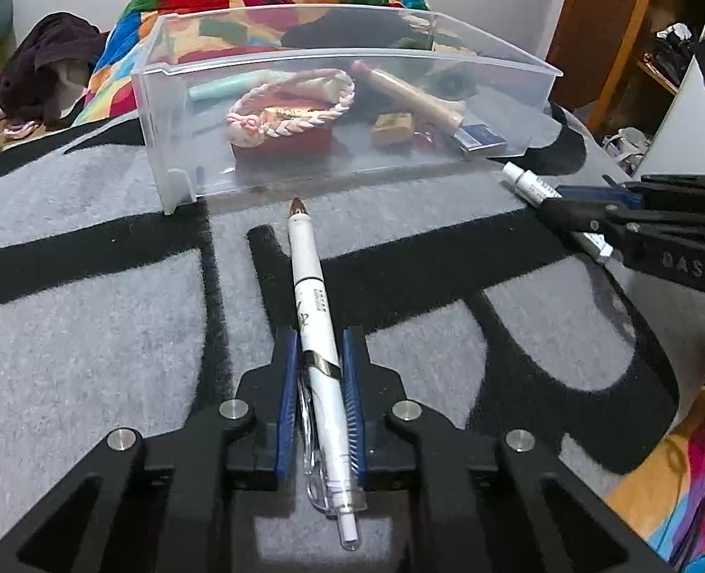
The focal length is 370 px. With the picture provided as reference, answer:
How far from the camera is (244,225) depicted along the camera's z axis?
6.58 inches

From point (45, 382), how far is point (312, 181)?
0.534ft

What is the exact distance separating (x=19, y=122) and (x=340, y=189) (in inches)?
37.90

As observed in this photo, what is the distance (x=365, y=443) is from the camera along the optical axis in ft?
0.242

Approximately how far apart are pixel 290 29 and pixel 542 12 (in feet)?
8.085

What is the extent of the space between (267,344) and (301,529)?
0.066m

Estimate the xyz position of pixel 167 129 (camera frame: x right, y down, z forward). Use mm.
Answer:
(-80, -67, 135)

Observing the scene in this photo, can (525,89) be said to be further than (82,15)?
No

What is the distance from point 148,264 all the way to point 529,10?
8.460 feet

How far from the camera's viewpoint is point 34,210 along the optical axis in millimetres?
151

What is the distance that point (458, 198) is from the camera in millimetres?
199

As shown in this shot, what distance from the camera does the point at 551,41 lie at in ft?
5.826

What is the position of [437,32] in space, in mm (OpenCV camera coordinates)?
(87, -238, 286)

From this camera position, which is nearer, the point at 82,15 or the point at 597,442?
the point at 597,442

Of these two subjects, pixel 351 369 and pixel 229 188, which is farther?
pixel 229 188

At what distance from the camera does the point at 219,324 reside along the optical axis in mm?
132

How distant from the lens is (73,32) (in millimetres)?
531

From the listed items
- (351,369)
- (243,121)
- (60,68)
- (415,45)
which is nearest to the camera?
(351,369)

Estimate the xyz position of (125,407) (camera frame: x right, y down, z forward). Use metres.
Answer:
(-0.076, 0.044, 0.105)

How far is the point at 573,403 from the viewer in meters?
0.123

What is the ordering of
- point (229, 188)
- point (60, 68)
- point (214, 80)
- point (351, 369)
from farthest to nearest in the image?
point (60, 68), point (229, 188), point (214, 80), point (351, 369)

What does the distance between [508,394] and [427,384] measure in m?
0.032

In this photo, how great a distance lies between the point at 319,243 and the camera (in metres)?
0.165
